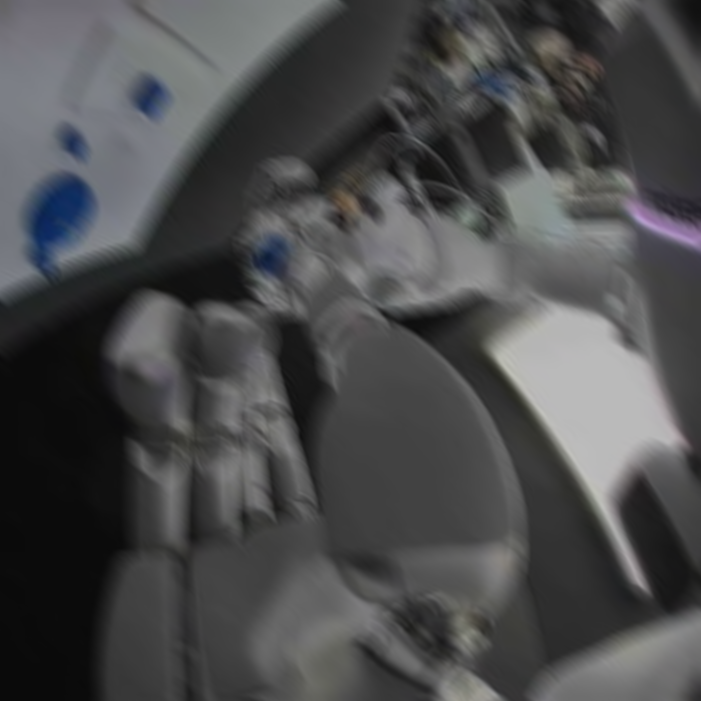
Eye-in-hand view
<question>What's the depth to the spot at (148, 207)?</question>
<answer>9.0 inches.</answer>
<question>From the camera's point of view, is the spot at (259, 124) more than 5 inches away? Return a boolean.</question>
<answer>True</answer>
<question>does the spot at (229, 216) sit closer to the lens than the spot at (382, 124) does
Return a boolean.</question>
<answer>True</answer>
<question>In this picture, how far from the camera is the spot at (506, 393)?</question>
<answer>76.0 inches.</answer>
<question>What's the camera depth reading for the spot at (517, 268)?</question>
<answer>15.3 inches.</answer>
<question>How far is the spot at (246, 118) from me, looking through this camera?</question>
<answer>10.0 inches.</answer>
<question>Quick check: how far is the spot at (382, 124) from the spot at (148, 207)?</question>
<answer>50.8 inches.</answer>
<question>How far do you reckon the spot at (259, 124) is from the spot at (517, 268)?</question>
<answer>17.9 inches.</answer>
